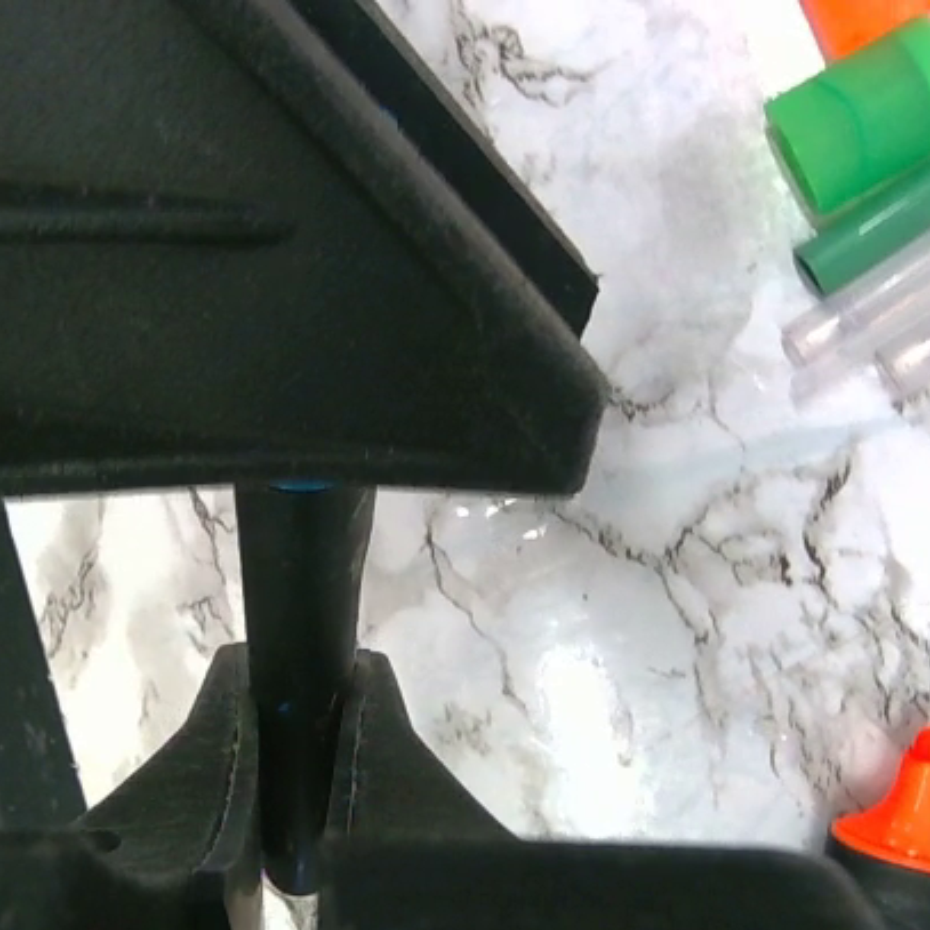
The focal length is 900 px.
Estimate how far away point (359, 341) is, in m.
0.08
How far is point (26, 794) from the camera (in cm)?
31.6
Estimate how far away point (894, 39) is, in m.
0.17
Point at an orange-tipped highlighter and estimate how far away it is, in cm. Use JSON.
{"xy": [899, 851], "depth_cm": 18.1}
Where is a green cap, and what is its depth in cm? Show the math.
Position in the image: (887, 103)
Endpoints: (841, 60), (905, 171)
Size in pixels = sqrt((905 - 841)^2 + (171 - 60)^2) = 128 px
Physical size ≈ 2.6 cm
Distance from the camera = focal length * physical size / size in pixels = 900 * 2.6 / 128 = 18.3 cm
